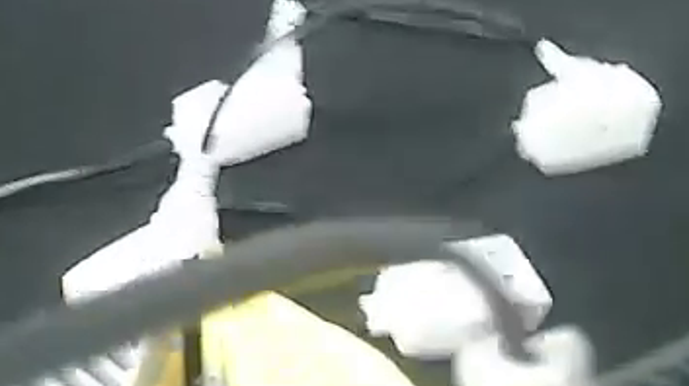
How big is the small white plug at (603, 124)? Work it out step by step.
Actual size ≈ 5.4 cm
Opposite edges: (523, 100), (650, 138)
Size in pixels = √((650 − 523)² + (138 − 100)²) = 133 px
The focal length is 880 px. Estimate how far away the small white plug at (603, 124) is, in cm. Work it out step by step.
Distance = focal length × actual size / size in pixels = 880 × 5.4 / 133 = 35.7 cm
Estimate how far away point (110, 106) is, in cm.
38.2
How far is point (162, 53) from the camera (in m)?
0.411
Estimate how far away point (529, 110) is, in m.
0.344
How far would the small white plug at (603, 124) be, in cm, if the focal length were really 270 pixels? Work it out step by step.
Distance = focal length × actual size / size in pixels = 270 × 5.4 / 133 = 11.0 cm
